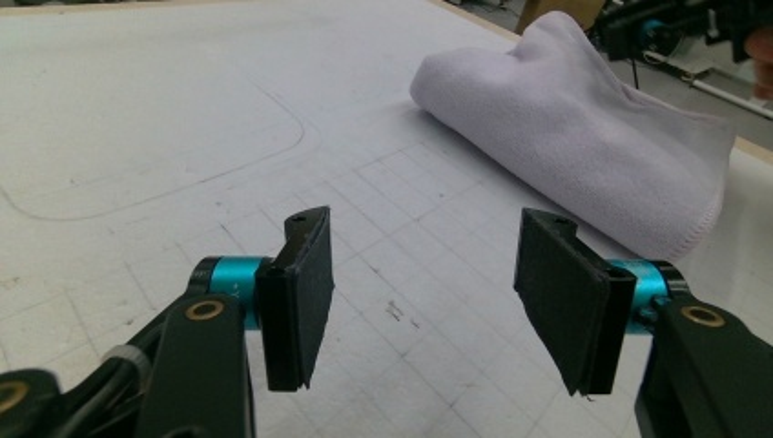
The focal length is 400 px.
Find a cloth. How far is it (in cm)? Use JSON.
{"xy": [564, 137], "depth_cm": 22.6}
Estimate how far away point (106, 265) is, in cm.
15.1
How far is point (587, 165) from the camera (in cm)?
21.5
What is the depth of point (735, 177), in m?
0.315
